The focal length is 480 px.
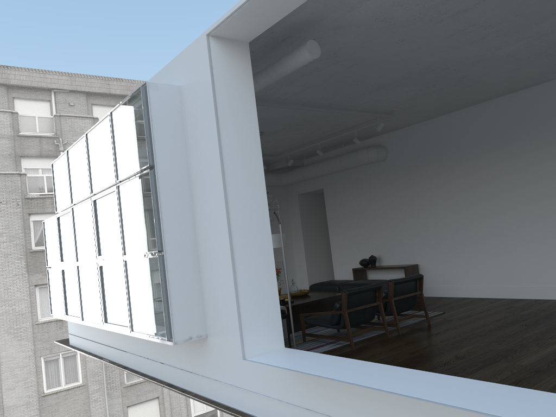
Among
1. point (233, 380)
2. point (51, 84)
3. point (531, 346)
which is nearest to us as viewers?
point (233, 380)

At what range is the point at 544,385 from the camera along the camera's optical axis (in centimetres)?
375

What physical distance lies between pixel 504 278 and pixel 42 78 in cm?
1369

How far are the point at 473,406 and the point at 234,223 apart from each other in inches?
75.1

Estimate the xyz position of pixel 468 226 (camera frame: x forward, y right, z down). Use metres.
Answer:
(8.28, 3.27, 0.31)

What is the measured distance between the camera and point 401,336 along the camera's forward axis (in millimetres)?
6006

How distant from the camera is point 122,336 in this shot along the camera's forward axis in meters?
6.22

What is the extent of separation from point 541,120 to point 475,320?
321 centimetres

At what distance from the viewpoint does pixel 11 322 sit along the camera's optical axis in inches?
522

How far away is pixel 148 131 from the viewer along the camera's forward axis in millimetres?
4343

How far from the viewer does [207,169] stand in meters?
4.25

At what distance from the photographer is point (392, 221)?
9.56m

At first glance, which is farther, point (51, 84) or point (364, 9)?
point (51, 84)

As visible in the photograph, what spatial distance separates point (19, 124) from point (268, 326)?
13.4 meters

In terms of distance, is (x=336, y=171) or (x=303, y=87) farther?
(x=336, y=171)

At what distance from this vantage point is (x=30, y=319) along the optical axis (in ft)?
44.4

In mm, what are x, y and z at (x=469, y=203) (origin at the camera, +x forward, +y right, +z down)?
(8229, 3280, -79)

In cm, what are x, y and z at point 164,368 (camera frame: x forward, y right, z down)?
(522, -123, 173)

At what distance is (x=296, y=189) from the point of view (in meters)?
11.9

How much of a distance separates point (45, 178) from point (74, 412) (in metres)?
6.88

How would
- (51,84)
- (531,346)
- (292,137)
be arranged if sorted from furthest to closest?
(51,84) > (292,137) > (531,346)

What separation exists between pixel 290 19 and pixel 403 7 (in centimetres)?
98

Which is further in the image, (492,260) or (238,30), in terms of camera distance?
(492,260)
